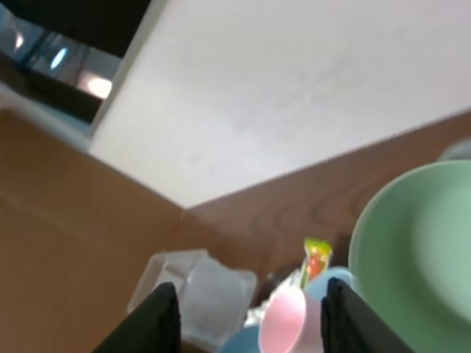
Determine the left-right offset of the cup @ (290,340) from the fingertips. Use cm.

4.4 to the right

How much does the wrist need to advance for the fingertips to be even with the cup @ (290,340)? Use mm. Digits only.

217

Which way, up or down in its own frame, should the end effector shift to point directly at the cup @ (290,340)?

down

